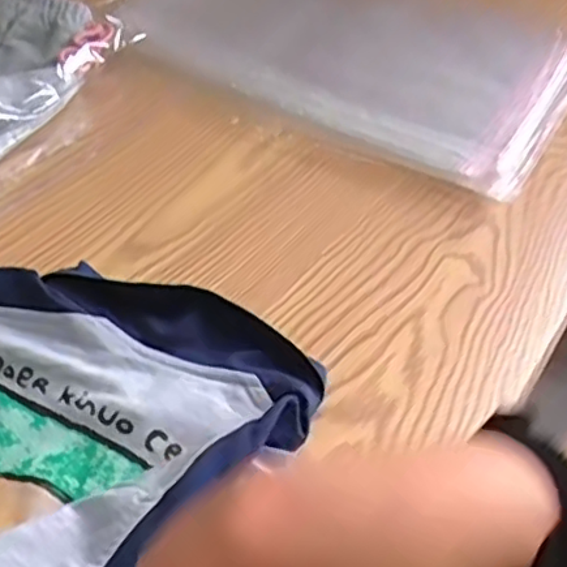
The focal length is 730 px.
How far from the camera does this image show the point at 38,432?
0.412 meters

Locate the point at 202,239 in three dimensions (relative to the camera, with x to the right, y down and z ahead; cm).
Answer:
(-5.9, -3.2, 53.2)

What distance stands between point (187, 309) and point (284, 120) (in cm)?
24.0

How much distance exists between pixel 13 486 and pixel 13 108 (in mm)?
300

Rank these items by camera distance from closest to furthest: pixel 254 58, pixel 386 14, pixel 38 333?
pixel 38 333 → pixel 254 58 → pixel 386 14

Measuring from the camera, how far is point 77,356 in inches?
17.35

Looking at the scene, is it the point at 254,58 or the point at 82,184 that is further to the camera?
the point at 254,58

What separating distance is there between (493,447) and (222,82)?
1.623 feet

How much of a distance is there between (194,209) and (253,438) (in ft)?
0.721

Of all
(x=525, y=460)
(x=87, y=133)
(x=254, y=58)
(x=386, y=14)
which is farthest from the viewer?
(x=386, y=14)

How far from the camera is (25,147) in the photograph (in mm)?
590

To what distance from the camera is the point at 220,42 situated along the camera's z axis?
0.720 meters

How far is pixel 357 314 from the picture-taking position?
504 millimetres

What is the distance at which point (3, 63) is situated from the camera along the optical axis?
23.74 inches

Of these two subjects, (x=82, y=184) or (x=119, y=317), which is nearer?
(x=119, y=317)

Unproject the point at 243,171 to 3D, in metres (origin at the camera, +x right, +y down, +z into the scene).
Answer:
(-0.033, -0.091, 0.590)

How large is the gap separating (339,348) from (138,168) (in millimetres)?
230

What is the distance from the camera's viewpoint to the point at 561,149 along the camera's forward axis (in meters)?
0.683

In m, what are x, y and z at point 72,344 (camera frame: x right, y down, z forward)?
(-0.128, 0.037, 0.446)

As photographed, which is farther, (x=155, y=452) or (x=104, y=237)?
(x=104, y=237)

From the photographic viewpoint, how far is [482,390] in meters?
0.471

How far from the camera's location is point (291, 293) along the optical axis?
51.3cm

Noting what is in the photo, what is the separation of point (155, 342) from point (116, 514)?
4.87 inches
